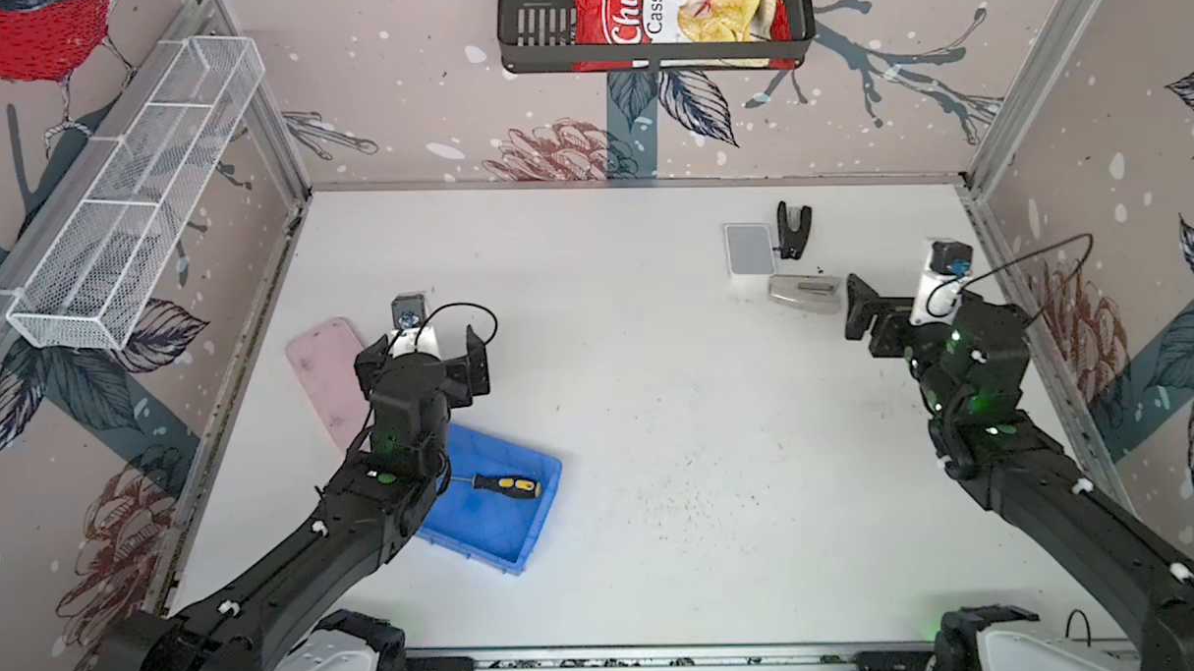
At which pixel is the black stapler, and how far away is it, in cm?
(791, 240), 113.1 cm
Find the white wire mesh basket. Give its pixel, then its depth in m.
(140, 180), 0.809 m
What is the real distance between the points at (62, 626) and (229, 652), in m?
0.487
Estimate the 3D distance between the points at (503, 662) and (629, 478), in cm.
24.8
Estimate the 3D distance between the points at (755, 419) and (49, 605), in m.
0.814
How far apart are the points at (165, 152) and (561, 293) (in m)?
0.546
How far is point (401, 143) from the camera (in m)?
1.213
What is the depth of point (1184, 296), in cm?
82.3
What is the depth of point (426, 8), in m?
1.031
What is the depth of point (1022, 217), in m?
1.172
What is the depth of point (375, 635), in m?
0.657
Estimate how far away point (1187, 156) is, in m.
0.811
